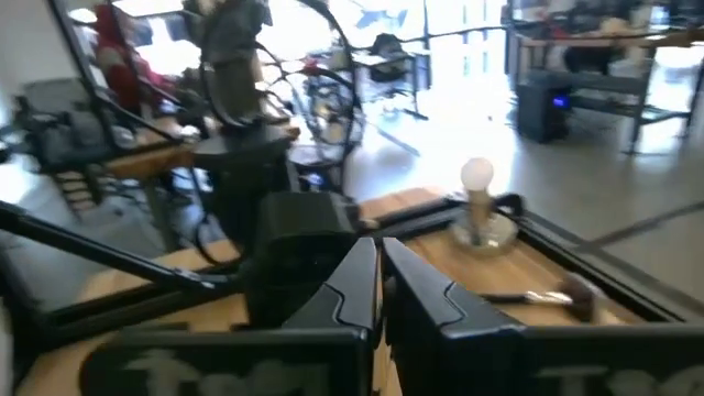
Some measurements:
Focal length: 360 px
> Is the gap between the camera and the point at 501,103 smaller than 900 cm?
yes
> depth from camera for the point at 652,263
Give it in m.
The depth is 1.67 m.
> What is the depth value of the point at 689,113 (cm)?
That's 287 cm.
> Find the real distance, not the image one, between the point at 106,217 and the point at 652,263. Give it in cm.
Estimated: 300 cm.
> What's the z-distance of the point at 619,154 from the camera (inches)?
111 in.
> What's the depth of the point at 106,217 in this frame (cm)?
It's roughly 220 cm from the lens.
